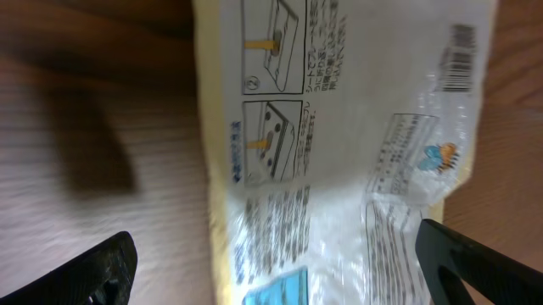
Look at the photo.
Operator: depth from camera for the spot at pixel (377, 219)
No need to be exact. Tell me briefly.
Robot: Relative to the camera, the spot at pixel (377, 219) sits at a depth of 0.18 m.
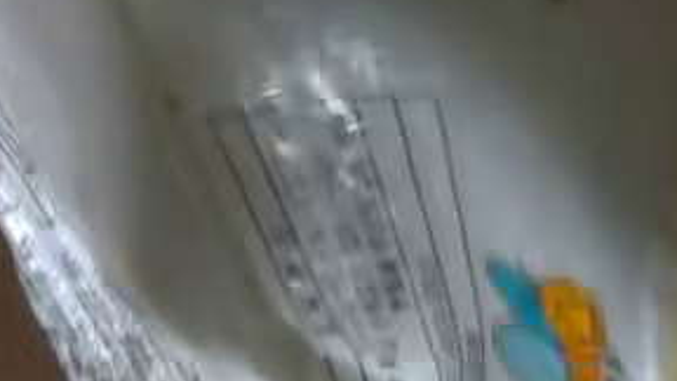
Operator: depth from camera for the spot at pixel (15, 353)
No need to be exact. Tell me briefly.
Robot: Relative to the camera, the spot at pixel (15, 353) sits at a depth of 0.19 m.
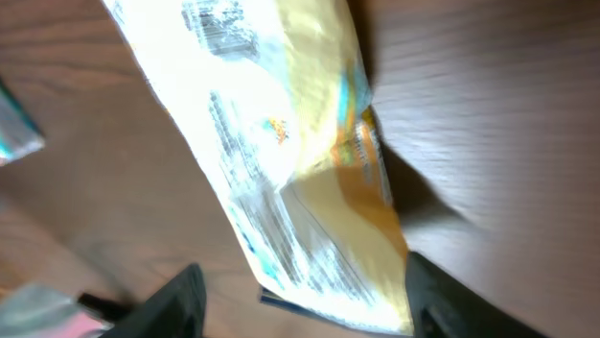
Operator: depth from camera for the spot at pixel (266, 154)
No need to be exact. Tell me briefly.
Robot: Relative to the camera, the spot at pixel (266, 154) sits at a depth of 0.12 m.
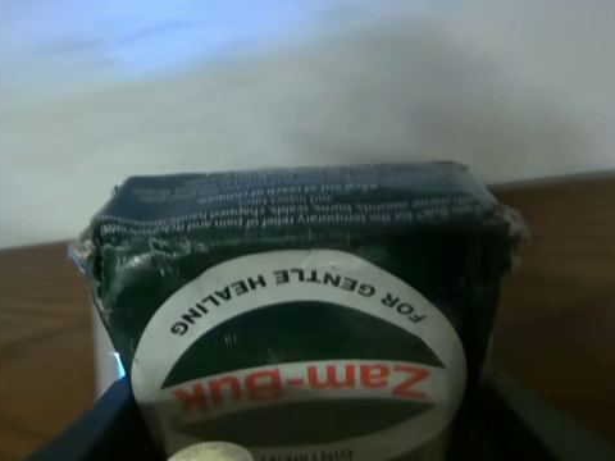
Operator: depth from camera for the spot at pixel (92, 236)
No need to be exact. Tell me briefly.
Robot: Relative to the camera, the spot at pixel (92, 236) sits at a depth of 0.06 m.
